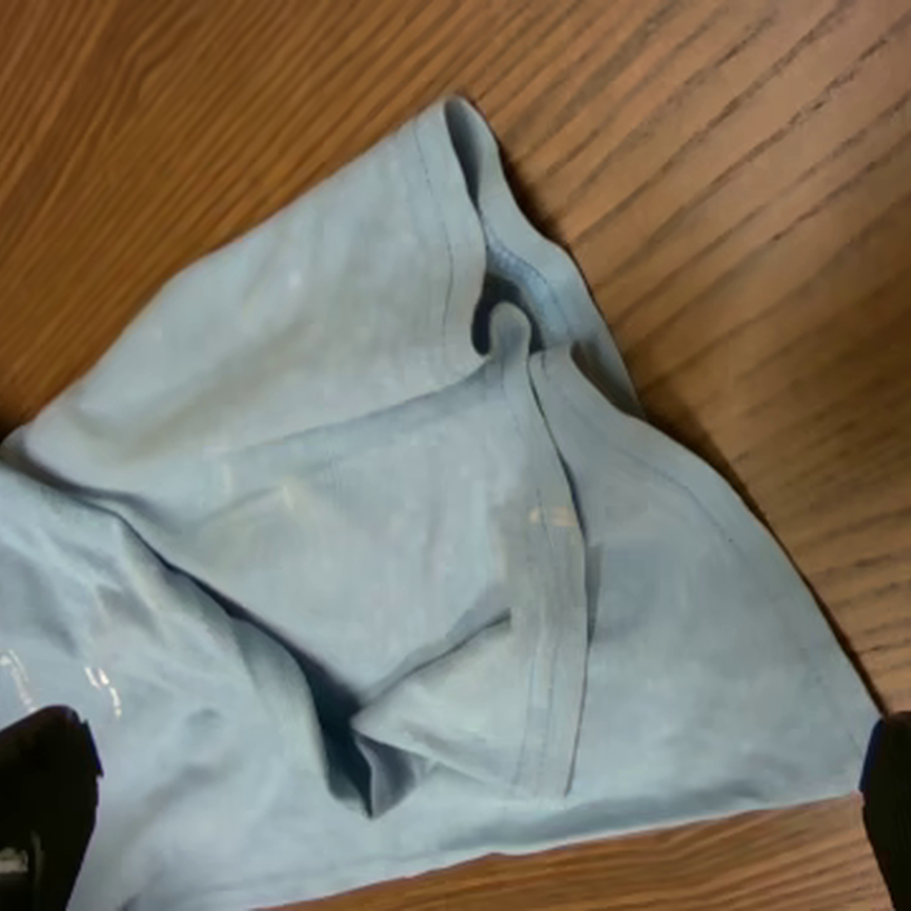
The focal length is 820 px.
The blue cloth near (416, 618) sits 15 centimetres from the gripper's fingertips.
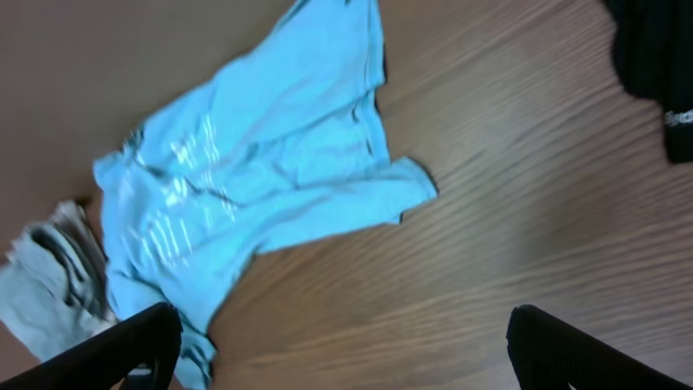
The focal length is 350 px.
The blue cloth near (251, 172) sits 40 centimetres from the gripper's fingertips.
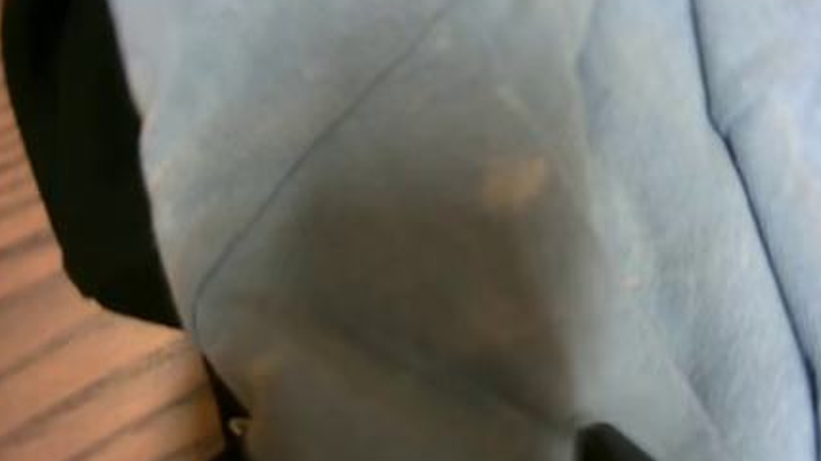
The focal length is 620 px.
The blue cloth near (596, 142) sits 6 centimetres from the gripper's fingertips.
